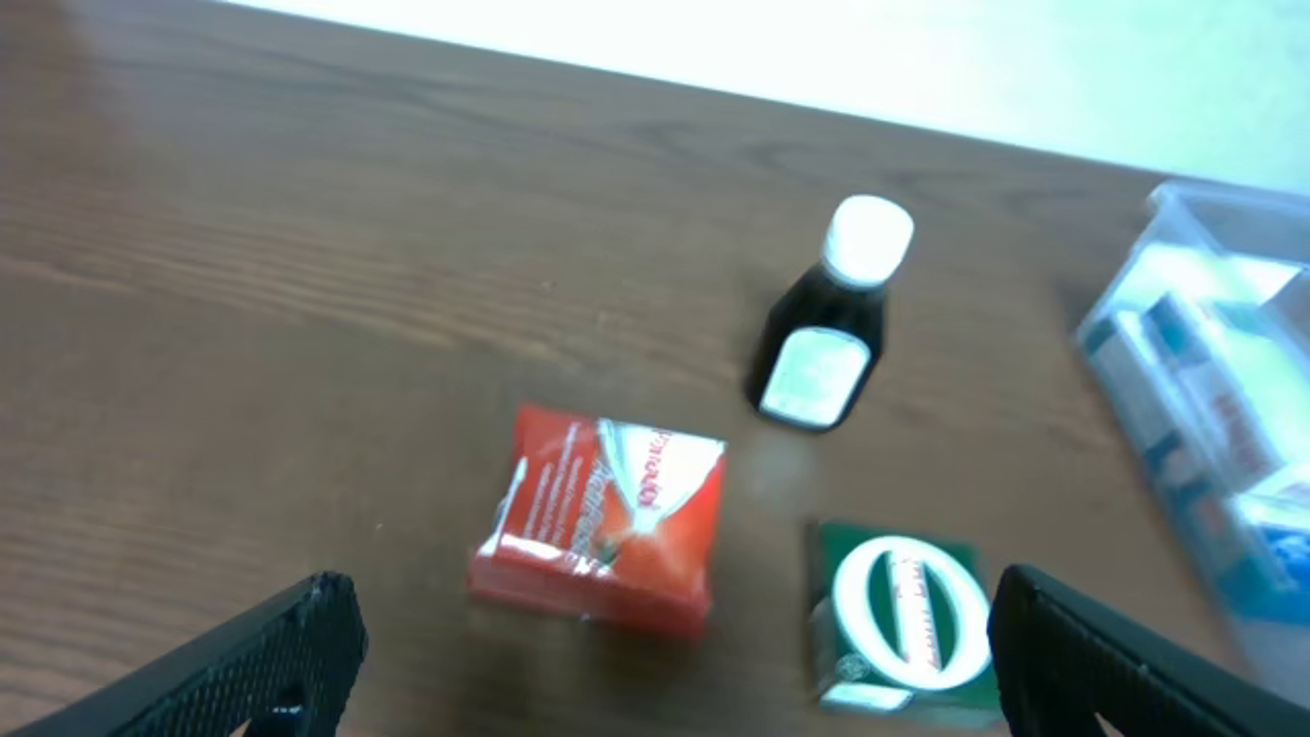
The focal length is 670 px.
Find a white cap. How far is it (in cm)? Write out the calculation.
Pixel: (870, 232)
Edge pixels: (852, 287), (881, 200)
Apparent size = sqrt((881 - 852)**2 + (287 - 200)**2) = 92 px
True size ~ 3.7 cm
Distance from the camera = focal length * true size / apparent size = 670 * 3.7 / 92 = 26.9 cm
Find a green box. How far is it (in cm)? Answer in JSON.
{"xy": [897, 596], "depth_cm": 24.1}
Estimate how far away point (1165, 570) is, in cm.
29.8
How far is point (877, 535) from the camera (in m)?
0.260
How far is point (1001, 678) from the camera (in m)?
0.094
